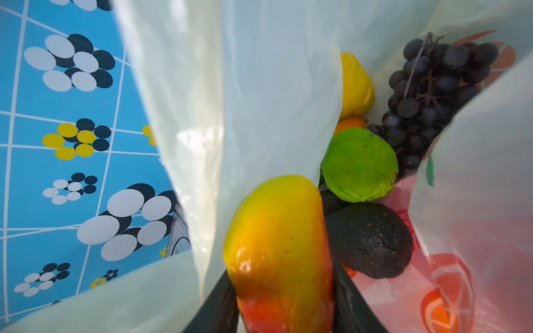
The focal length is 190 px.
With pixel columns counted from the left edge, is the dark avocado's column minus the centre column negative or positive?
Positive.

Does a tool sliding straight from the yellow-orange-red mango located at (277,245) to the dark avocado move toward the image's right edge?
Yes.

Counting pixel rows from the top of the image, which of the dark avocado or the yellow mango located at (354,83) has the lower row index?
The yellow mango.

Suppose both were swapped for identical balls at the same spots. Which ball would appear larger, the yellow-orange-red mango located at (277,245) or the dark avocado?
The yellow-orange-red mango.

Switching sharp focus from the dark avocado to the yellow-orange-red mango located at (277,245), should the focus distance move farther or nearer?
Nearer.

